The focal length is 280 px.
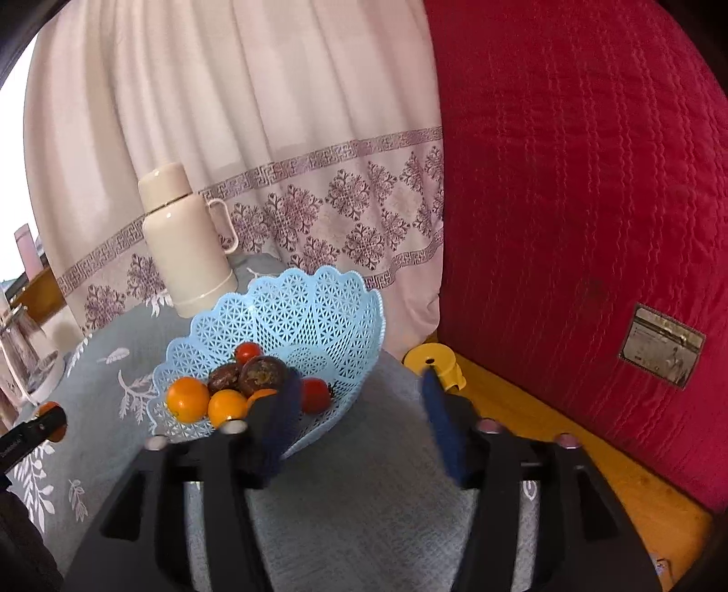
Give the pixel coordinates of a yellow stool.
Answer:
(432, 360)

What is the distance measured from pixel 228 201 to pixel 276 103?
11.35 inches

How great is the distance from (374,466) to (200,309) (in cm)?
37.0

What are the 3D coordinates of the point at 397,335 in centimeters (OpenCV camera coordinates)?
(13.3, 12.8, 102.0)

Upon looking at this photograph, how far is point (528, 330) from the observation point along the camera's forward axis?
2.687 feet

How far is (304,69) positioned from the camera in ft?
1.78

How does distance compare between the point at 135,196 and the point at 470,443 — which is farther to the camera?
the point at 135,196

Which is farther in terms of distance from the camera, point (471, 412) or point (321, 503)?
point (321, 503)

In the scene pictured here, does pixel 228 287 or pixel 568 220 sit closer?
pixel 228 287

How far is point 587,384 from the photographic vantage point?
63.8 centimetres

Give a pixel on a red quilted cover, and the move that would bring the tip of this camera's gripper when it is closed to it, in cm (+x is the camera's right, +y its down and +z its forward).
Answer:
[583, 182], offset (58.3, -34.7, 38.8)

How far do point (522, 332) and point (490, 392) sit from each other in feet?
0.93

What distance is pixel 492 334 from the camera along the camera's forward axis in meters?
0.97

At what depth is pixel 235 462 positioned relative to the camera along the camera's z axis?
0.199 feet

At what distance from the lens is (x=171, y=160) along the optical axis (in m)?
0.49

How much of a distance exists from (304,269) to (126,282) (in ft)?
1.55

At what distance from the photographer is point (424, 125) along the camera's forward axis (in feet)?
2.69

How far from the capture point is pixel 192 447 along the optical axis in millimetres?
65

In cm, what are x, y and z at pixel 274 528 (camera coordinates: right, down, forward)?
(-5.2, 13.5, 11.9)
